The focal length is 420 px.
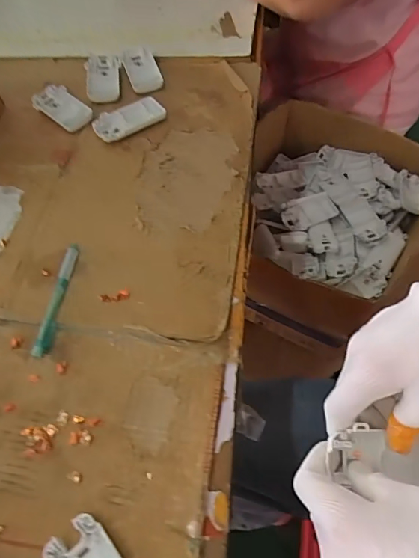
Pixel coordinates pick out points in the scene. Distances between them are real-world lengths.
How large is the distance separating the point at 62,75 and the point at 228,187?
0.339m

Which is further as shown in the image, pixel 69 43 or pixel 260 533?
pixel 260 533

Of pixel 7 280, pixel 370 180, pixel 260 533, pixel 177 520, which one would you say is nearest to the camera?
pixel 177 520

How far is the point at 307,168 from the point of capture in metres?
0.789

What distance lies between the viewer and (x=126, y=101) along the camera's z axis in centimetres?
58.1

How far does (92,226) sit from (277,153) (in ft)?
1.540

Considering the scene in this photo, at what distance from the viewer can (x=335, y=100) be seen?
2.695 ft

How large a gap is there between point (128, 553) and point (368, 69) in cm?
81.1

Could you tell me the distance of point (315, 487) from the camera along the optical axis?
0.845 feet

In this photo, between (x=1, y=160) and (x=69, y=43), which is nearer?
(x=1, y=160)

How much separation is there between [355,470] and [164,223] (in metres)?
0.313

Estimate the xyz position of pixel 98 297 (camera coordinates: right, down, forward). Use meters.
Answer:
(-0.114, 0.019, 0.429)

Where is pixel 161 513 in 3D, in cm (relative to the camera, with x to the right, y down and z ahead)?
(-3.8, 18.7, 33.2)

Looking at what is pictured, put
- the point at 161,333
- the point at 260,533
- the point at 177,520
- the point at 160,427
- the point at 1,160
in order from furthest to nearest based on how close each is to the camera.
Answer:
1. the point at 260,533
2. the point at 1,160
3. the point at 161,333
4. the point at 160,427
5. the point at 177,520

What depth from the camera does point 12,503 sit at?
0.340 meters

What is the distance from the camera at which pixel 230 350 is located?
400mm

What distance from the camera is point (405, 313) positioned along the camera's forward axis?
0.272 m

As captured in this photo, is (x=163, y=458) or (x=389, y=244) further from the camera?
(x=389, y=244)

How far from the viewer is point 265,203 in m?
0.750

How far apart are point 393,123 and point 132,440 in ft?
2.610

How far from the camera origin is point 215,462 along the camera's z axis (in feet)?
1.153

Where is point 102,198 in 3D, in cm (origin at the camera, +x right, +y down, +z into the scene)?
(-12.8, -9.6, 49.7)

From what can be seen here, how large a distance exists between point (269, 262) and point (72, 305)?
29.9 centimetres
